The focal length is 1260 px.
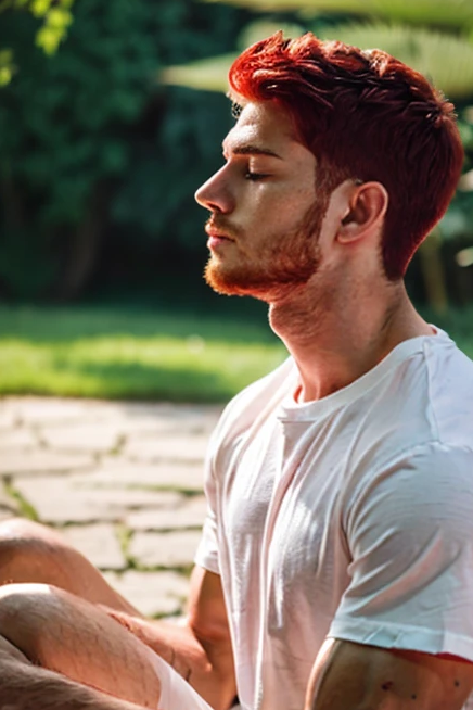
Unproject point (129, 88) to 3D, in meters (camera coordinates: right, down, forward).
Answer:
(-1.20, -2.99, 14.18)

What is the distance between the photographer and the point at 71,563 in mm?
2323

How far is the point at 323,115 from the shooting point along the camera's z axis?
1.85 m

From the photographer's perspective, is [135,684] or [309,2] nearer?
[135,684]

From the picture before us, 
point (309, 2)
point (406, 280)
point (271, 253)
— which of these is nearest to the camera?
point (271, 253)

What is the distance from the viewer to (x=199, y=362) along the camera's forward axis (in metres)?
8.62

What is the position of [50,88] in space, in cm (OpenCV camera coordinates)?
(-204, -292, 1386)

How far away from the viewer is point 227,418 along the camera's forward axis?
222 centimetres

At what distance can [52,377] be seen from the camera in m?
7.35

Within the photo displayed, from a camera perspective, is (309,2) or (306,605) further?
(309,2)

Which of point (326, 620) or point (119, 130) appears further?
point (119, 130)

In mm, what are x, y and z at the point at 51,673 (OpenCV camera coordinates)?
(-260, 448, 1762)

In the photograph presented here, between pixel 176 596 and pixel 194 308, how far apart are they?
10.8 m

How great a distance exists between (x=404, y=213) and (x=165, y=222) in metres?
12.6

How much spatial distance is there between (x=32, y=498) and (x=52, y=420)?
162 cm

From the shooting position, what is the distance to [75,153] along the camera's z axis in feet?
45.8

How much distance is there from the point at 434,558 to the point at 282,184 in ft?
2.13

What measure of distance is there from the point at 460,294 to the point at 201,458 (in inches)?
312

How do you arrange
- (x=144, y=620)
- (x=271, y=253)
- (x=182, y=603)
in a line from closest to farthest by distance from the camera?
(x=271, y=253) < (x=144, y=620) < (x=182, y=603)

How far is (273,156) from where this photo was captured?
192 centimetres

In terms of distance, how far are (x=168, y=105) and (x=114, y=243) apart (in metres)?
2.12

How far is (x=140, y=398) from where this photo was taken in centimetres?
714

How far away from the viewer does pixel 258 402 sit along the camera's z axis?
7.24ft
